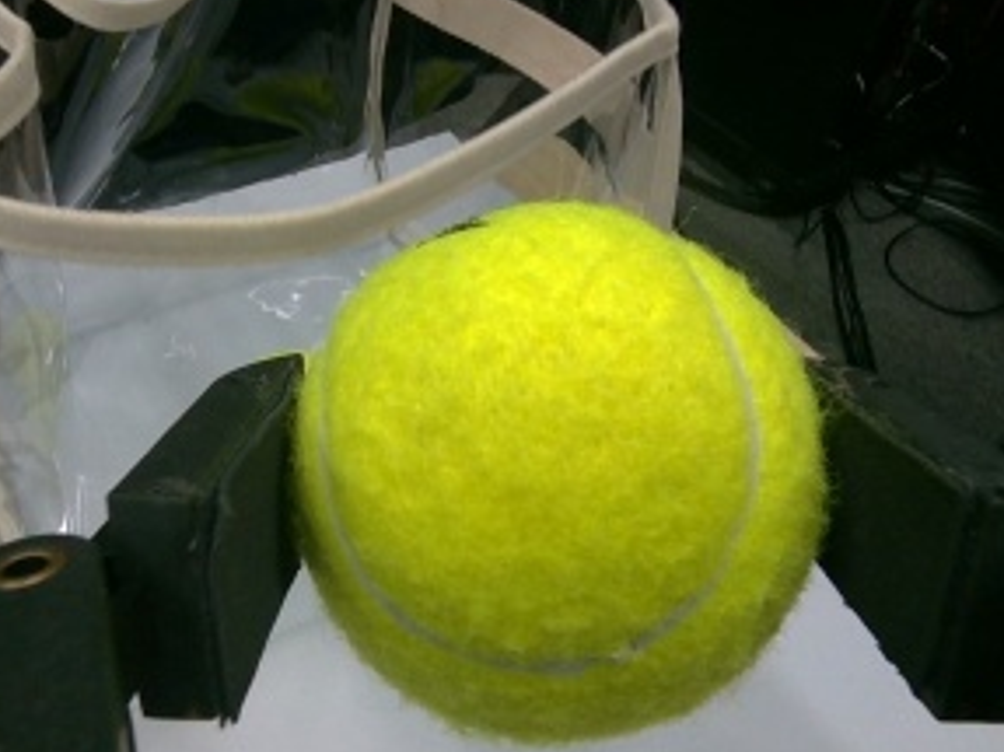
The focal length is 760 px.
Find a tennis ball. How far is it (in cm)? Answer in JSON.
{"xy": [561, 477], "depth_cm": 5.8}
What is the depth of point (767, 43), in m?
1.400
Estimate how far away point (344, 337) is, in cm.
7.2
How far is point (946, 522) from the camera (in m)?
0.068
